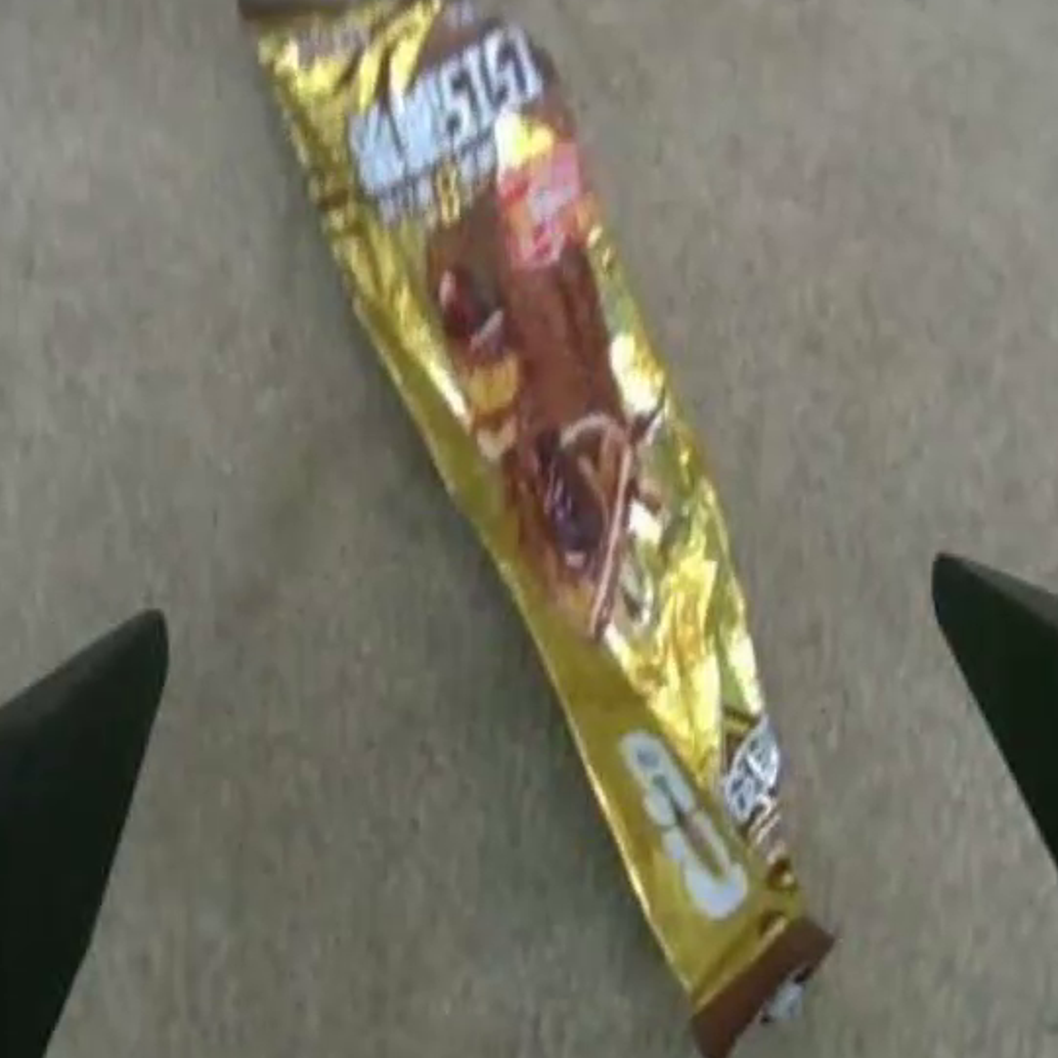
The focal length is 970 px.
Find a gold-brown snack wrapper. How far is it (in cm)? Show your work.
Position in the image: (429, 116)
Opposite edges: (477, 527), (696, 444)
Size in the image = √((696 - 477)² + (527 - 444)²) = 234 px
Actual size ≈ 5.6 cm
Depth = focal length × actual size / size in the image = 970 × 5.6 / 234 = 23.2 cm
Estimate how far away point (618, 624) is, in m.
0.214
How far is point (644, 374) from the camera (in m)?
0.234
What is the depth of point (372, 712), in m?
0.215
